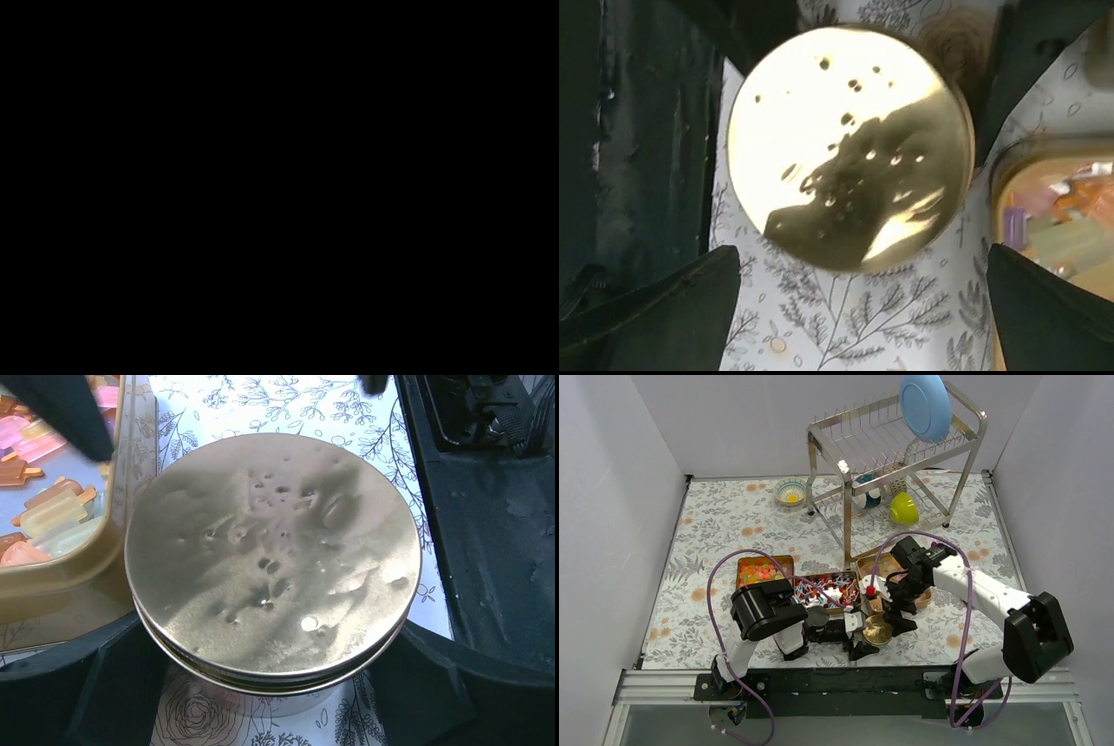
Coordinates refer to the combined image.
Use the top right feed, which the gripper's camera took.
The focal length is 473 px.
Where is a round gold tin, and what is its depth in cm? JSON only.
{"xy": [849, 149], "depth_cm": 15.1}
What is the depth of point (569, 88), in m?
0.248
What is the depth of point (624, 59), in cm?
23.8
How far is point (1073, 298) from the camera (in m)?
0.098
